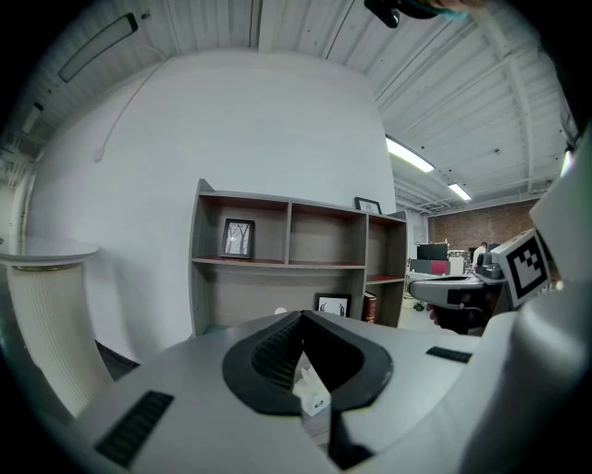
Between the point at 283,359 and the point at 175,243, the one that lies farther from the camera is the point at 175,243.
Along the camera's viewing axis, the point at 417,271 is 204.3 cm out.
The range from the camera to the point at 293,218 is 58.5 cm.
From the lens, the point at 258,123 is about 57.2 cm away.
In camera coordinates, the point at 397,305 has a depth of 56.5 cm.
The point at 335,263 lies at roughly 54.2 cm from the camera.
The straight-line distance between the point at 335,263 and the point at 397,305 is 41.3 cm.
